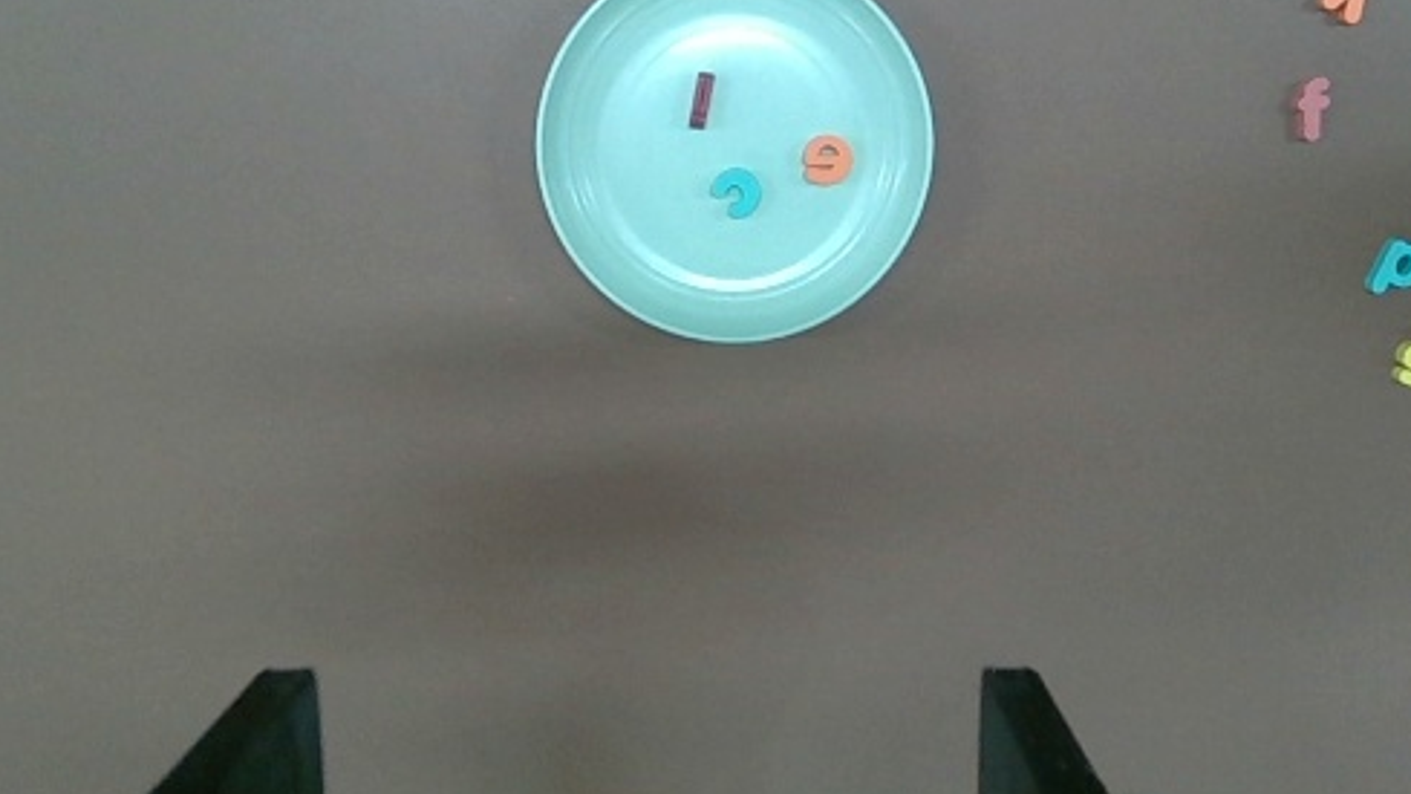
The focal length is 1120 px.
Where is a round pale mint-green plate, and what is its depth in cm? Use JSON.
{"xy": [809, 62], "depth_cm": 57.0}
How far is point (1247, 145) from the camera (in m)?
0.60
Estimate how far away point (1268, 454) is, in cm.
62.9
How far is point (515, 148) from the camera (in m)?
0.58
